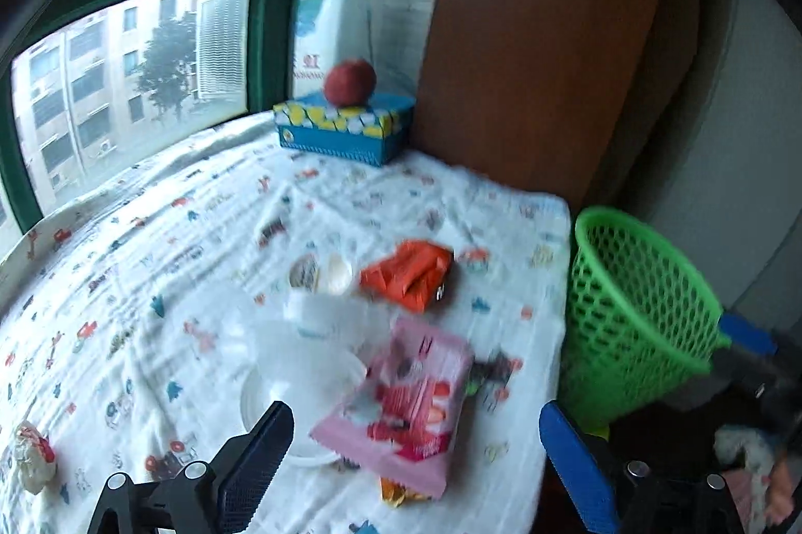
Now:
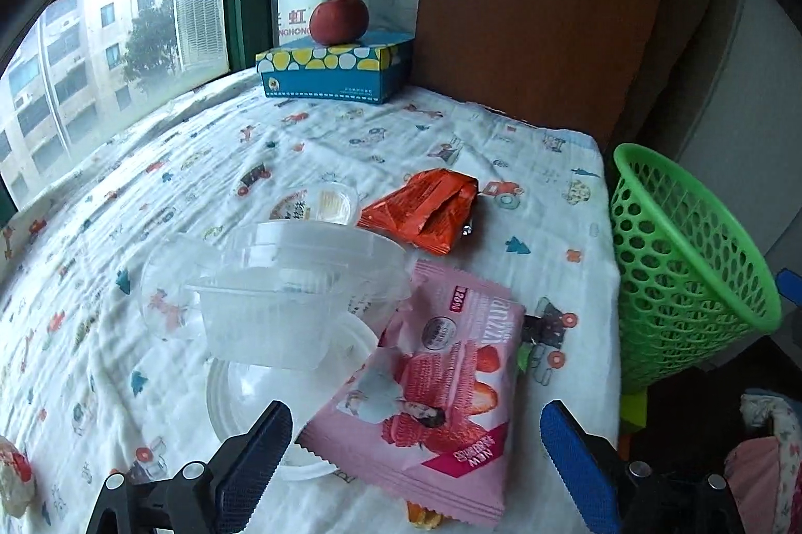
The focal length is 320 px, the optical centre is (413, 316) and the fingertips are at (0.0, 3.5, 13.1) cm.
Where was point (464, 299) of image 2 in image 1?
[429, 347]
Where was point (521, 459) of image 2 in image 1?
[464, 465]
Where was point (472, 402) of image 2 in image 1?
[428, 416]
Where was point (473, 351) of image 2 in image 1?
[432, 384]
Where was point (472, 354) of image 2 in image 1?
[431, 386]
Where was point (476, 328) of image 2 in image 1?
[436, 368]
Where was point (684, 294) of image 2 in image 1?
[627, 341]
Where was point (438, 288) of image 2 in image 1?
[411, 338]
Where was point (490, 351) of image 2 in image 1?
[444, 384]
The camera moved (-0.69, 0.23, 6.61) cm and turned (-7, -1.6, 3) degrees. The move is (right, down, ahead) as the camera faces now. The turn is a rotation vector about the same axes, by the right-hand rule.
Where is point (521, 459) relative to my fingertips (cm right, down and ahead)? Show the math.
In image 1: (464, 465)
Lens distortion: large, but it mostly cancels out here
With the camera's turn undone = (464, 465) rotated by (7, 1.6, -3) degrees = (477, 417)
Parallax in x = 477 - 521 = -44 px
Pixels from centre = 477 - 413 = 64 px
Depth = (focal length · move right - pixels from centre · move ahead) / parallax = (320 · (-0.69) - 64 · 6.61) / (-44) = (-220.8 - 423.04) / (-44) = -643.84 / (-44) = 14.6 cm
Right of the camera ≈ 5.5 cm
Down from the camera ≈ 7.4 cm
From the fingertips = (right, down, depth) - fingertips = (5.5, 7.4, 14.6) - (0.0, 3.5, 13.1) = (5.5, 3.9, 1.5) cm
Would closing now pinch that exact spot? no
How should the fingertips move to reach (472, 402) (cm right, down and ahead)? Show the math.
In image 1: (428, 416)
Lens distortion: small
With the camera's turn undone = (428, 416) rotated by (7, 1.6, -3) degrees = (440, 374)
Parallax in x = 440 - 472 = -32 px
Pixels from centre = 440 - 413 = 27 px
Depth = (focal length · move right - pixels from centre · move ahead) / parallax = (320 · (-0.69) - 27 · 6.61) / (-32) = (-220.8 - 178.47) / (-32) = -399.27 / (-32) = 12.5 cm
Right of the camera ≈ 2.4 cm
Down from the camera ≈ 3.5 cm
From the fingertips = (right, down, depth) - fingertips = (2.4, 3.5, 12.5) - (0.0, 3.5, 13.1) = (2.4, 0.0, -0.6) cm
Would closing now pinch that exact spot? maybe
